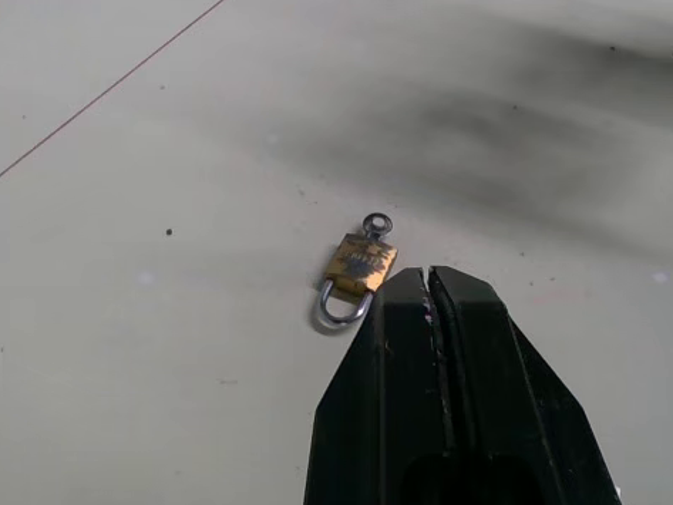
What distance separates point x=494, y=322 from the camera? about 7.2 centimetres
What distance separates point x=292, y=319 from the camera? about 21.2 centimetres
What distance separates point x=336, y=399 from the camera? about 6.7 centimetres
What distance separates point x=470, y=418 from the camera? about 6.2 centimetres
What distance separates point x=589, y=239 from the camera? about 23.3 centimetres
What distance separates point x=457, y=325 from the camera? about 7.2 centimetres
